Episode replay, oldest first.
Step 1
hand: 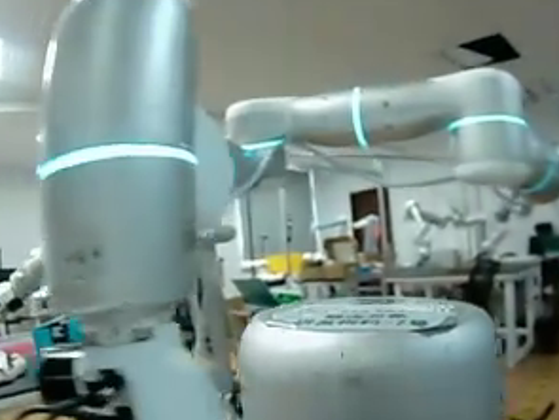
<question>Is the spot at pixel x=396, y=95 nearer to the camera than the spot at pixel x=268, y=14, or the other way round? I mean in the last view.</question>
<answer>The spot at pixel x=396, y=95</answer>
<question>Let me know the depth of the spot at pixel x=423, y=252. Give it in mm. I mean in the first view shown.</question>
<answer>3441 mm</answer>
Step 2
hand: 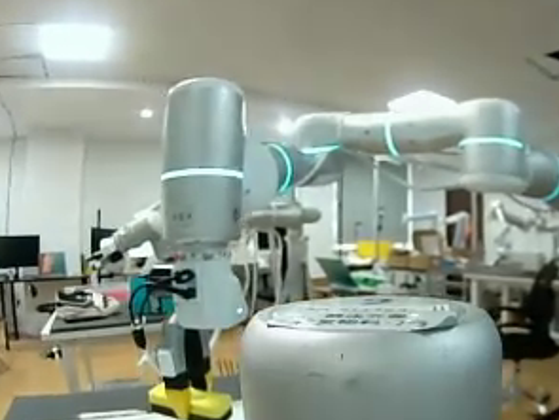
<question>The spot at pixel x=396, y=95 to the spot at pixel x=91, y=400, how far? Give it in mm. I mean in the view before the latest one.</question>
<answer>573 mm</answer>
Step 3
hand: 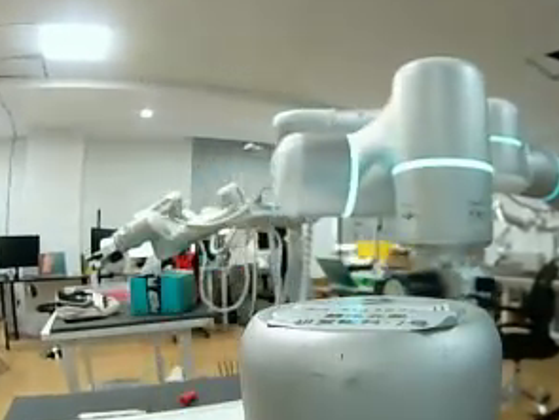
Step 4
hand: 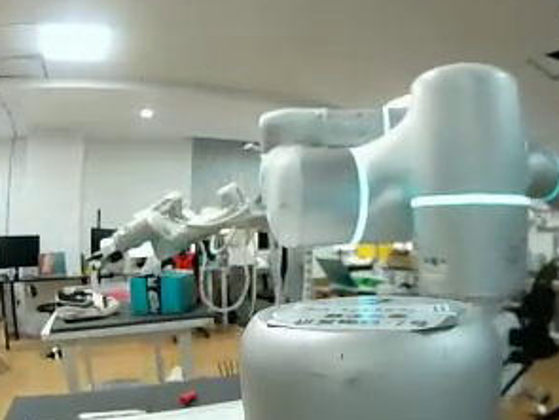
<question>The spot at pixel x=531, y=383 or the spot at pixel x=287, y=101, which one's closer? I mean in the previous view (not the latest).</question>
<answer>The spot at pixel x=531, y=383</answer>
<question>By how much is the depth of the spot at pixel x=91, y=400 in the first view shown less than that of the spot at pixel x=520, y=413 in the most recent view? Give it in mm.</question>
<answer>1612 mm</answer>
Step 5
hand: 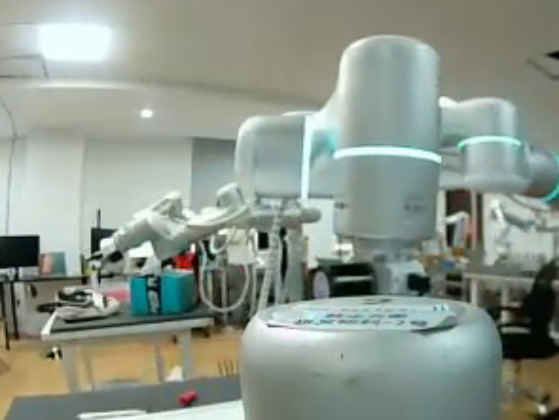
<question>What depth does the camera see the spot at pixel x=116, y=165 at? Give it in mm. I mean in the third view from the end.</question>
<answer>4842 mm</answer>
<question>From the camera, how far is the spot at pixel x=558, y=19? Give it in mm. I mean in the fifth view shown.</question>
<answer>2094 mm</answer>
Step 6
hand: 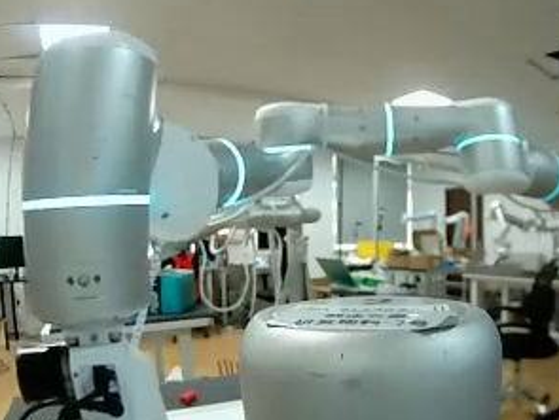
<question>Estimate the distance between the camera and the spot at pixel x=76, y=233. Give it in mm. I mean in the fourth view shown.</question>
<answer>4535 mm</answer>
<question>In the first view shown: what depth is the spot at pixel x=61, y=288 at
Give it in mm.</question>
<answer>183 mm</answer>
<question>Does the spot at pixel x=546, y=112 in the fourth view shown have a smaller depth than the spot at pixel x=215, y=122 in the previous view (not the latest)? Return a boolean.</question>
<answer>True</answer>
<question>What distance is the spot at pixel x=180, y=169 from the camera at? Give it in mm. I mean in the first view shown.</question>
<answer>211 mm</answer>
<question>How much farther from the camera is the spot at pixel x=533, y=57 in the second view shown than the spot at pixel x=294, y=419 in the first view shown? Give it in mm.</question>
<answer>2665 mm</answer>
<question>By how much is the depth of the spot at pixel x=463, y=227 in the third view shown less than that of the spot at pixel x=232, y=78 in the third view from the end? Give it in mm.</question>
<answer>3546 mm</answer>
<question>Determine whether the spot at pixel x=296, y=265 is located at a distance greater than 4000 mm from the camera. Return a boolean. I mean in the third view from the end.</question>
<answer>False</answer>
